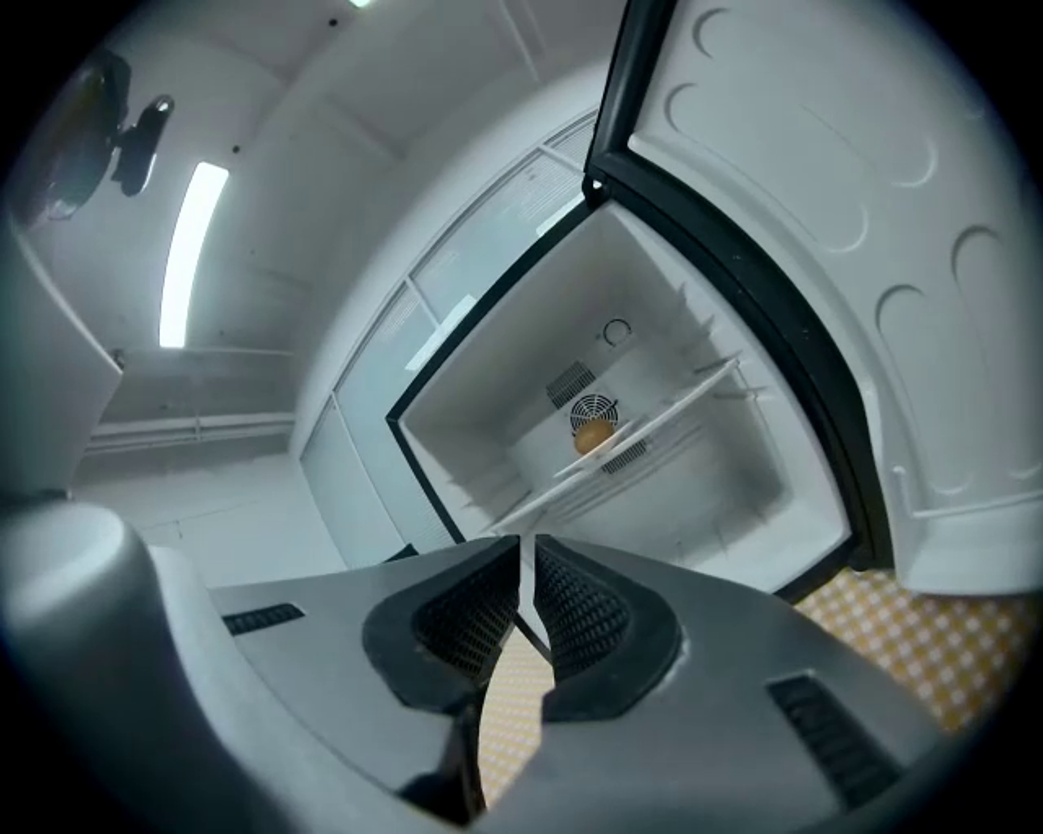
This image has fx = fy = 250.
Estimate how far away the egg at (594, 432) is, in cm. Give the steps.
True span ≈ 5.4 cm
Opposite edges: (575, 446), (608, 422)
Span in pixels = √((608 − 575)² + (446 − 422)²) = 41 px
Depth = focal length × true span ÷ span in pixels = 250 × 5.4 ÷ 41 = 32.9 cm
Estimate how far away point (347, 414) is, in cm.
159.7
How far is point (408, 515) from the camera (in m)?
1.393
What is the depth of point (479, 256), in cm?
113.3
